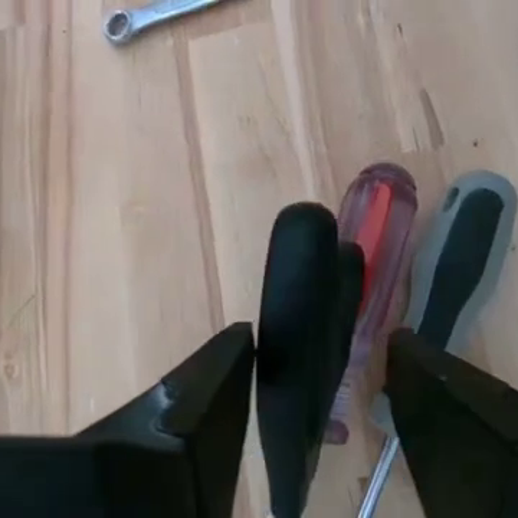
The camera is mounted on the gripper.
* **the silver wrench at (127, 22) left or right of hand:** left
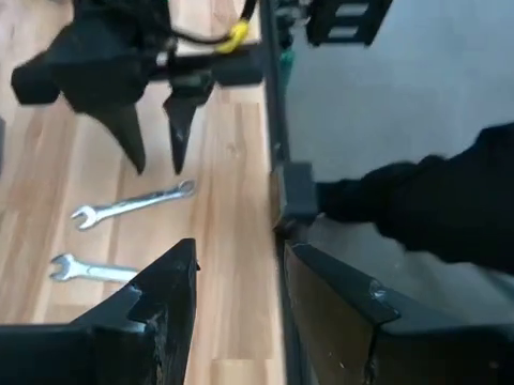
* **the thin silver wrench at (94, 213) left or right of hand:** left
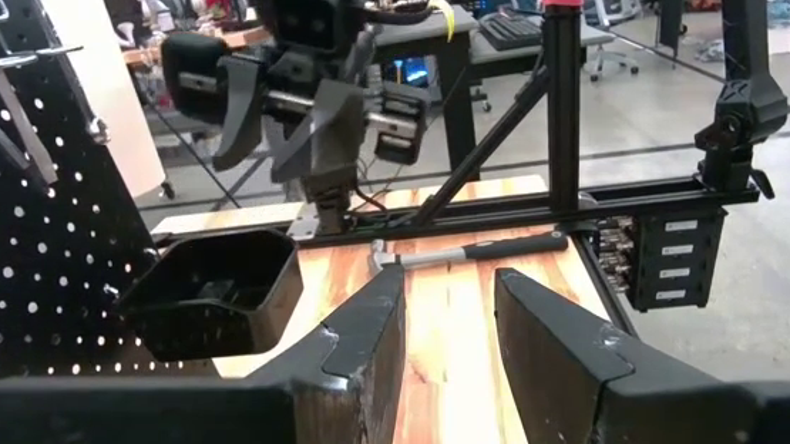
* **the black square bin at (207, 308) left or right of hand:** left
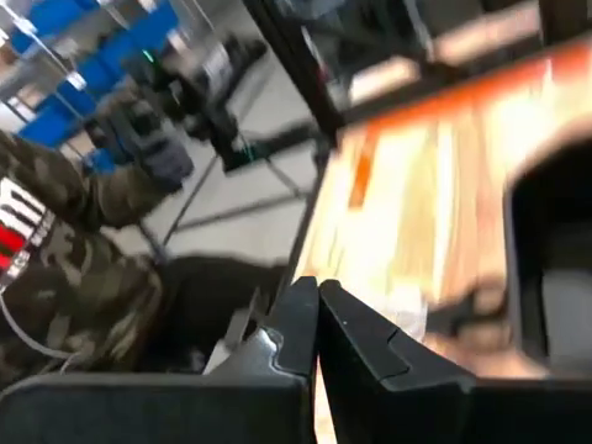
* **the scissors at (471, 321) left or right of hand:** right
